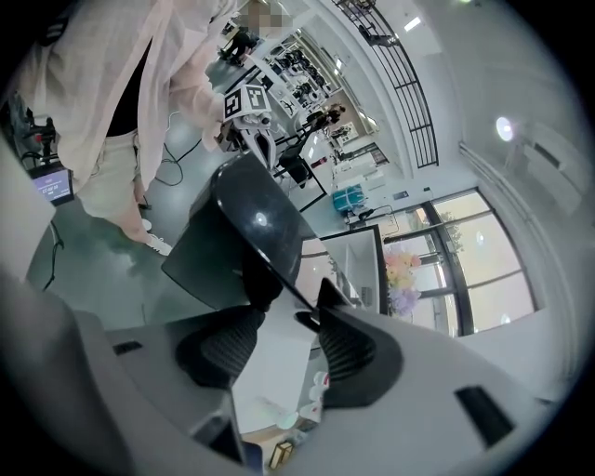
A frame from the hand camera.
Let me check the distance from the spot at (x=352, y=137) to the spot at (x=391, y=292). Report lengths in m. 6.98
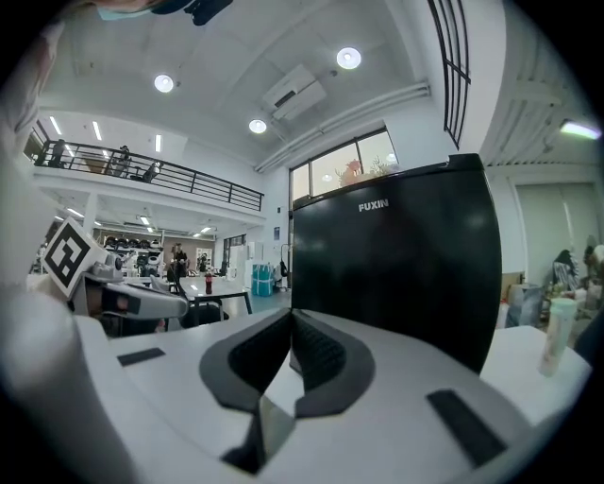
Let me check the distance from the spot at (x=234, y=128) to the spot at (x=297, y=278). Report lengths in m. 5.54
